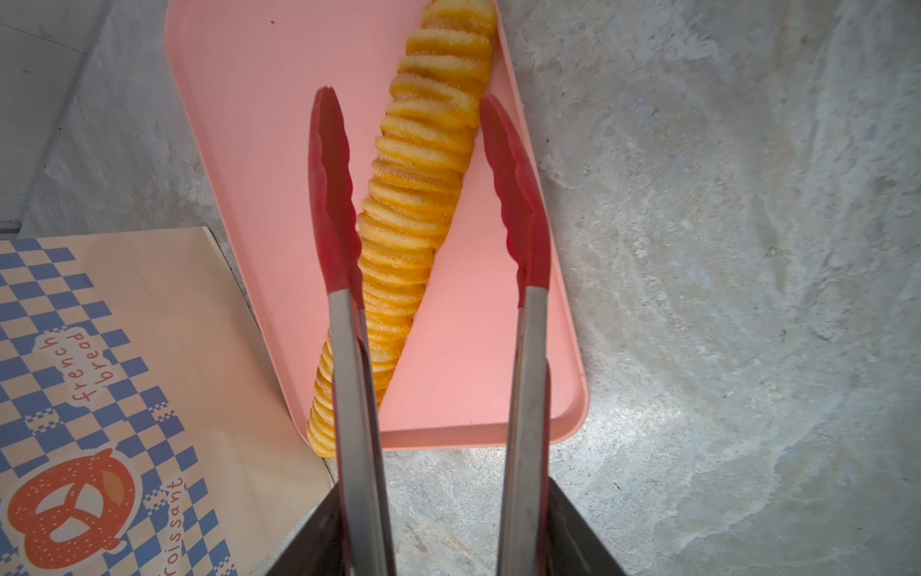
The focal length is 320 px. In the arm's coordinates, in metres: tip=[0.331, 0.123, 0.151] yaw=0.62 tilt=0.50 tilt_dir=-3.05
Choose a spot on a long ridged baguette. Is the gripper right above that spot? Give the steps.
Long ridged baguette: at (430, 125)
Going straight down, the gripper lands at: (448, 490)
Error right in the image ~ -0.058 m
Error up in the image ~ 0.122 m
Image right, in the arm's axes = (cos(yaw), sin(yaw)) = (cos(0.62), sin(0.62)) = (0.814, 0.581)
Image up, in the arm's axes = (-sin(yaw), cos(yaw)) = (-0.581, 0.814)
Move = error right * image right + error up * image up = -0.058 * (0.814, 0.581) + 0.122 * (-0.581, 0.814) = (-0.118, 0.066) m
Target = tip + move = (0.331, 0.123) + (-0.118, 0.066) = (0.213, 0.189) m
Length of the move = sqrt((-0.118)**2 + 0.066**2) = 0.135 m
Lined up (within 0.02 m)? 0.135 >= 0.02, so no
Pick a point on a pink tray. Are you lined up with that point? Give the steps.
Pink tray: at (254, 54)
Going straight down, the gripper lands at: (448, 490)
Error right in the image ~ -0.218 m
Error up in the image ~ 0.192 m
Image right, in the arm's axes = (cos(yaw), sin(yaw)) = (cos(0.62), sin(0.62)) = (0.814, 0.581)
Image up, in the arm's axes = (-sin(yaw), cos(yaw)) = (-0.581, 0.814)
Move = error right * image right + error up * image up = -0.218 * (0.814, 0.581) + 0.192 * (-0.581, 0.814) = (-0.289, 0.030) m
Target = tip + move = (0.331, 0.123) + (-0.289, 0.030) = (0.042, 0.153) m
Length of the move = sqrt((-0.289)**2 + 0.030**2) = 0.291 m
Lined up (within 0.02 m)? 0.291 >= 0.02, so no
